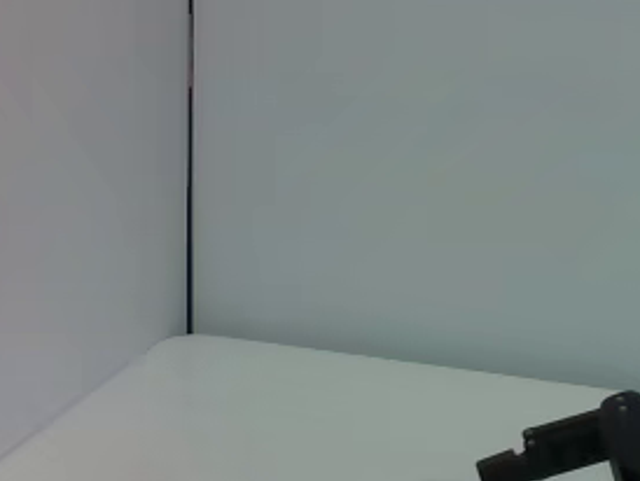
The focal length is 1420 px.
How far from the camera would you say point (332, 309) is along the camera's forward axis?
89.5 cm

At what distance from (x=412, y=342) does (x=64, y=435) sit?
233mm

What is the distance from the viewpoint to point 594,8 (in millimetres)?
792

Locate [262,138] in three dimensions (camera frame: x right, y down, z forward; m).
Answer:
(-0.035, -0.062, 0.877)

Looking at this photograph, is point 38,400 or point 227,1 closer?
point 38,400

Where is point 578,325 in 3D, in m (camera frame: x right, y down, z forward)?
(0.155, 0.051, 0.847)

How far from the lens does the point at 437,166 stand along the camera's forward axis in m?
0.85

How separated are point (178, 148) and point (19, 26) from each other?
21.1cm

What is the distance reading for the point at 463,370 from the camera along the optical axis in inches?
34.25

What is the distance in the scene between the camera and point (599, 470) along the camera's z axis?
73.0cm

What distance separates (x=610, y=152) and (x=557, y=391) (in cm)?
14.5

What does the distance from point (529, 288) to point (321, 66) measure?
181 mm

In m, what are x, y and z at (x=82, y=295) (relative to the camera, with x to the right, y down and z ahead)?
(-0.128, 0.030, 0.783)

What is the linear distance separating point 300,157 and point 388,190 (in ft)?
0.19

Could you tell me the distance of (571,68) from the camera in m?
0.81

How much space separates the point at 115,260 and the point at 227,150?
11.3cm

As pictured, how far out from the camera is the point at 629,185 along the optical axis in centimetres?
81.4

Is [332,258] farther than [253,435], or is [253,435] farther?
[332,258]

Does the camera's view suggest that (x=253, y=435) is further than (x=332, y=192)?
No

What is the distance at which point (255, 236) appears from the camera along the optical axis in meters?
0.90

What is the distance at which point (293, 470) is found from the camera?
0.72 meters
